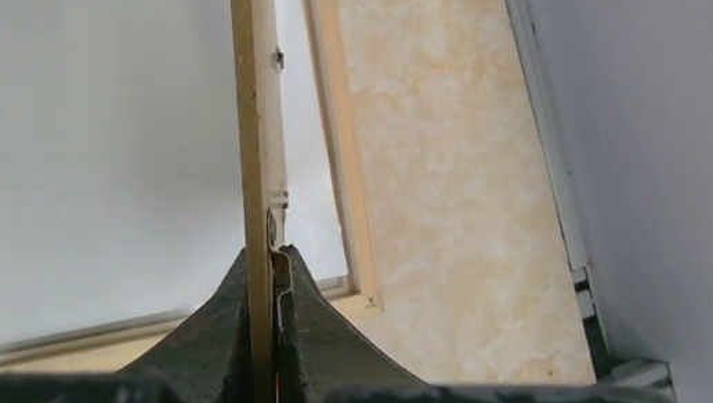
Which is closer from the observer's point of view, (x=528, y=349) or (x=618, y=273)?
(x=528, y=349)

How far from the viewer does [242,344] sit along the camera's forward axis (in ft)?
0.30

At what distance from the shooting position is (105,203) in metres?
0.34

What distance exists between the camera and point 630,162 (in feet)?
1.66

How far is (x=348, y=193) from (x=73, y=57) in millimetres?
198

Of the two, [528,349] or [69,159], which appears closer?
[69,159]

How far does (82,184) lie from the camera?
1.105 feet

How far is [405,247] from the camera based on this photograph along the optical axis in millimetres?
431

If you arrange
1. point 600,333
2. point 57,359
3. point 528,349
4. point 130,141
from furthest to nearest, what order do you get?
1. point 600,333
2. point 528,349
3. point 130,141
4. point 57,359

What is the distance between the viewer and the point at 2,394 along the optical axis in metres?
0.03

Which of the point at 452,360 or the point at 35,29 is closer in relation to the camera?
the point at 35,29

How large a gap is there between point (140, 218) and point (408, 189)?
188mm

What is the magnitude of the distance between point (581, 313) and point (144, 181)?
1.203 ft

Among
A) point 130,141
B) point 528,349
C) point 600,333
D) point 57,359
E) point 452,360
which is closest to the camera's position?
point 57,359

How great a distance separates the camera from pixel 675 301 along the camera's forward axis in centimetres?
51.0

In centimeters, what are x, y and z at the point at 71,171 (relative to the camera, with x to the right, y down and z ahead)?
(-16.8, -1.7, 33.5)

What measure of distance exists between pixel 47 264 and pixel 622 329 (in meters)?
0.47

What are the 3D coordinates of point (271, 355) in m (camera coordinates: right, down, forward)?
(-0.015, 0.027, 0.104)

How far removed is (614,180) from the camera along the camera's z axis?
1.721 ft

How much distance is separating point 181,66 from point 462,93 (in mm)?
213

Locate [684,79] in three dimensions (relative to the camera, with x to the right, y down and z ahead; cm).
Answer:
(23.4, -8.8, 45.2)

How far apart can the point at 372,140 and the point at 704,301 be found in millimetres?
286

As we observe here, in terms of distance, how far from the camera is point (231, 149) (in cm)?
37.9
